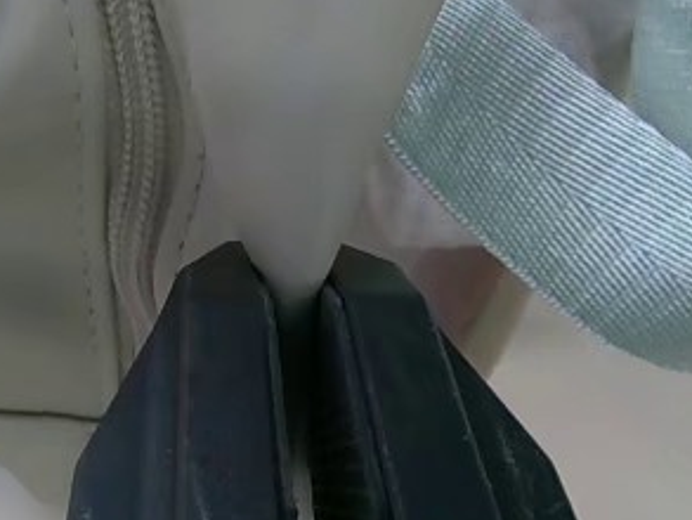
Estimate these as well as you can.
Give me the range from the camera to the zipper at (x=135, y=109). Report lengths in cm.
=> 9.3
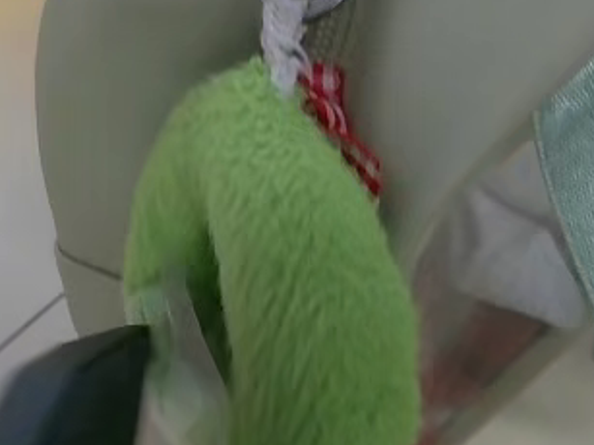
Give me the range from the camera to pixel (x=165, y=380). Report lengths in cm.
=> 10.3
